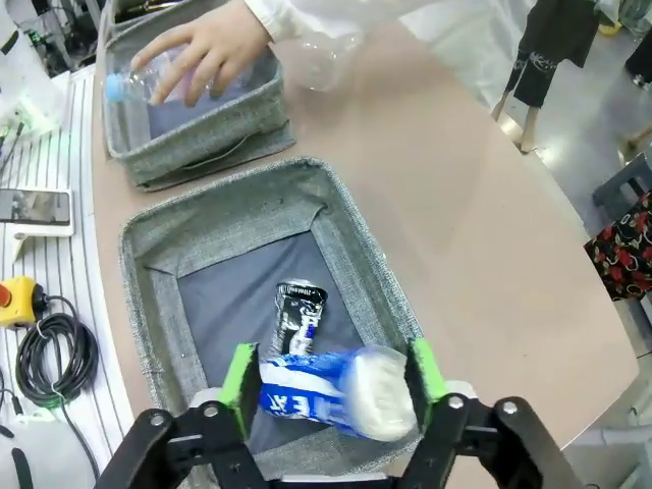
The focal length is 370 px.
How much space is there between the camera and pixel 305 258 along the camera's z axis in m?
0.395

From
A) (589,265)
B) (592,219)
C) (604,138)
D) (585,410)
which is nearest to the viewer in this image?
(585,410)

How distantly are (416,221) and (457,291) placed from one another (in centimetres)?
9.7

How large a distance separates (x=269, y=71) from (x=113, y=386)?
488mm

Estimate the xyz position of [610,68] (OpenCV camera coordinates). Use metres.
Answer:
(2.504, -1.621, 2.215)

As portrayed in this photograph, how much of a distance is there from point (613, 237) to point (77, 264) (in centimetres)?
126.1

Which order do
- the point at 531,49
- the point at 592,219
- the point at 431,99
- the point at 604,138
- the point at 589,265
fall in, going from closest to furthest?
the point at 589,265 → the point at 431,99 → the point at 531,49 → the point at 592,219 → the point at 604,138

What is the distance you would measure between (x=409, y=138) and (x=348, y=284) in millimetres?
237

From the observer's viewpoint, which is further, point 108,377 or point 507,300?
point 108,377

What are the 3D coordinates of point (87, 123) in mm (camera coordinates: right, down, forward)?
(-537, -290, 666)

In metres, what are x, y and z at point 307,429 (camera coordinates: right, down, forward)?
(-0.018, 0.169, 0.323)

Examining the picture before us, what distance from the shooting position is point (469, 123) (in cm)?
50.3

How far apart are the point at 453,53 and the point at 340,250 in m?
0.499

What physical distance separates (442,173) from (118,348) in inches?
17.66

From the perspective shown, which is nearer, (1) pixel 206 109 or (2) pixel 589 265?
(2) pixel 589 265

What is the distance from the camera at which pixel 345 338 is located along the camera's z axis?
0.360 m

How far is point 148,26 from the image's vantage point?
461 mm

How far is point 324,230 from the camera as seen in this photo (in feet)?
1.319

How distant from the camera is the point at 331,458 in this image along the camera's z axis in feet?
0.981

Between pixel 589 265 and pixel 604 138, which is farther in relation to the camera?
pixel 604 138

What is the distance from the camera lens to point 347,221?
1.162 feet

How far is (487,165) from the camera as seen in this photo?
18.52 inches

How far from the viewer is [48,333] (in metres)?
0.461
